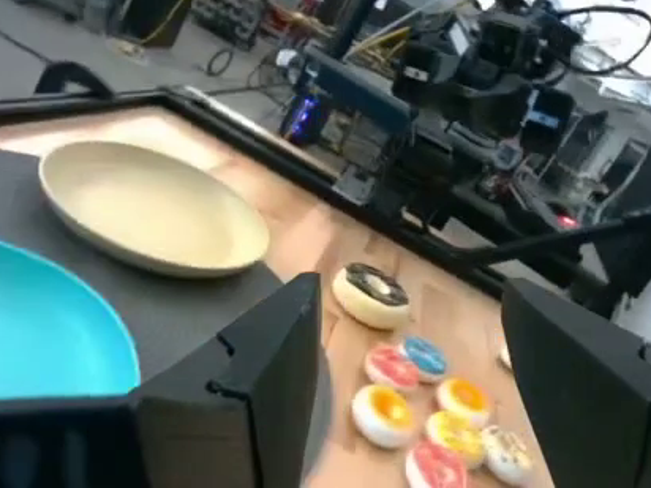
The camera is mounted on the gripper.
Let's figure out how wide the tiny donut located at 370,292 is.
A: 81 millimeters
B: 168 millimeters
C: 346 millimeters
D: 716 millimeters
Answer: A
Camera-to-tiny donut located at 370,292 range?
A: 127 millimeters
B: 248 millimeters
C: 485 millimeters
Answer: C
For this image, determine the depth of the round beige plate located at 141,202.
A: 748 millimeters
B: 456 millimeters
C: 278 millimeters
D: 169 millimeters
Answer: B
Please tell me the depth of the red donut located at 391,370 as seen from the camera.
A: 412 millimeters
B: 265 millimeters
C: 171 millimeters
Answer: A
